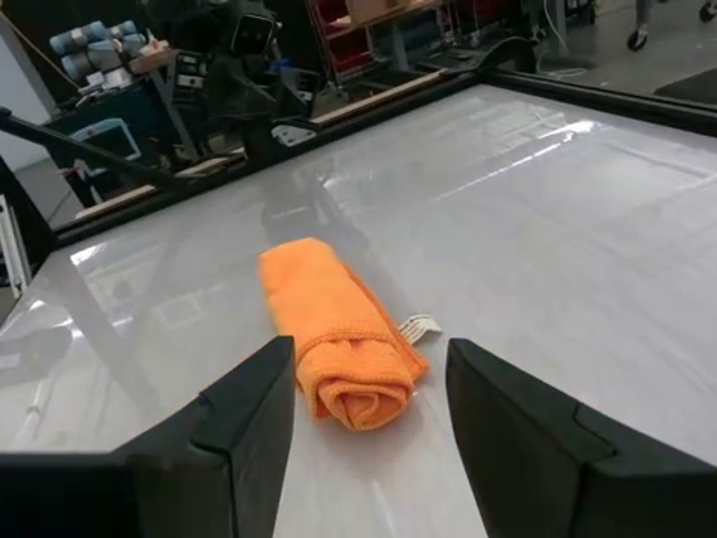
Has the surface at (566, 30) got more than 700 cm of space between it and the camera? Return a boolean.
False
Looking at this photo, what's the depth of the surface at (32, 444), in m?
That's 0.348 m.
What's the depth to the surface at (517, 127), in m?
The depth is 0.591 m.
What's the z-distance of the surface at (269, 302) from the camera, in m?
Around 0.344 m.
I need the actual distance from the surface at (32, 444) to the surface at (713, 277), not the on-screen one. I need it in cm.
Straight line: 48.5 cm.
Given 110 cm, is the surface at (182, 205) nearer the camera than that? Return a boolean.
True
